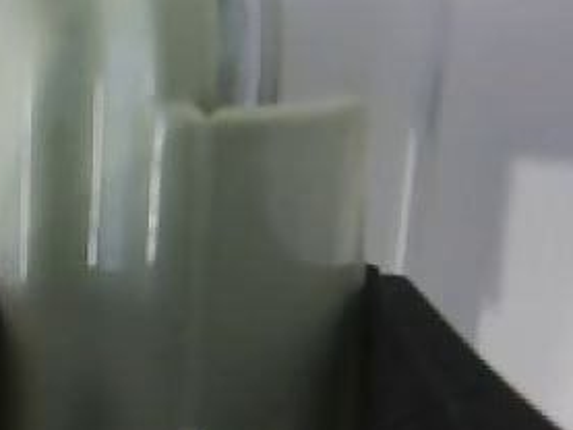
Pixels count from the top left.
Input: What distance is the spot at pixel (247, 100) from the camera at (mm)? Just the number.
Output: 99
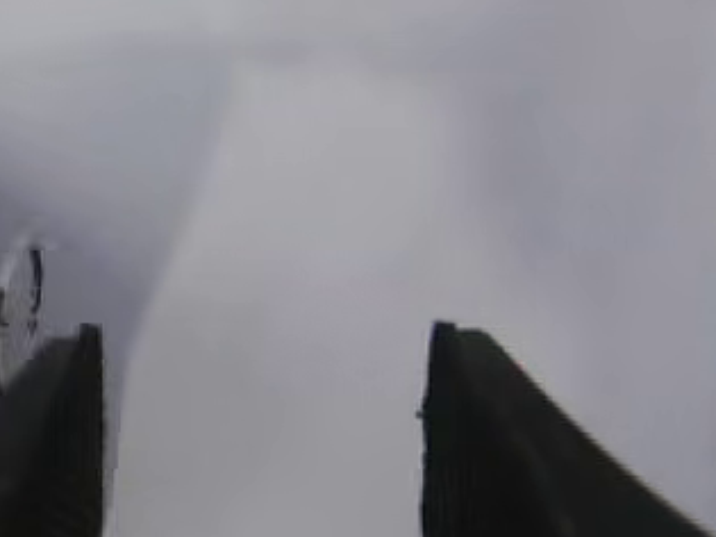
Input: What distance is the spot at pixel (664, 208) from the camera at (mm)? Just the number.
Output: 296
